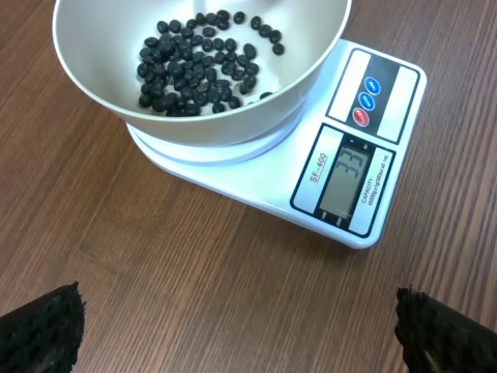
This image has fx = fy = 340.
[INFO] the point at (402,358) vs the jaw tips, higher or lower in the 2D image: Lower
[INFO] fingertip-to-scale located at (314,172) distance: 150 millimeters
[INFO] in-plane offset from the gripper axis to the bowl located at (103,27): Left 96 millimeters, then up 70 millimeters
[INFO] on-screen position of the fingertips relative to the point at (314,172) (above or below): Below
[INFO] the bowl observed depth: 224 millimeters
